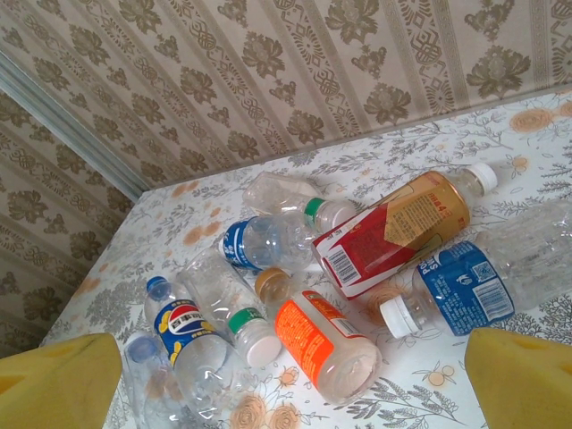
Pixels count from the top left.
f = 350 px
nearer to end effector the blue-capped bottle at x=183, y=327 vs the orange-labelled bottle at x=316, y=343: The orange-labelled bottle
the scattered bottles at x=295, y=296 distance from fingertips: 23.8 centimetres
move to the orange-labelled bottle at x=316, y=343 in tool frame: 2.2 centimetres right, 13.7 centimetres down, 13.6 centimetres forward
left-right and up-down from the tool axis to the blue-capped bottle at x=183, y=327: 11.1 centimetres left, 19.5 centimetres down
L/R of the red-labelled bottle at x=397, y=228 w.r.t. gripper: Right
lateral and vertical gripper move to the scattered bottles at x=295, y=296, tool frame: 0.7 centimetres right, 13.6 centimetres down
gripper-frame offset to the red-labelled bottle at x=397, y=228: 9.7 centimetres right, 7.1 centimetres down, 20.5 centimetres forward
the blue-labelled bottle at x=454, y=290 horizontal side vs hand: Right
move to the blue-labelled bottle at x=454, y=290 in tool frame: 11.9 centimetres right, 8.3 centimetres down, 13.2 centimetres forward
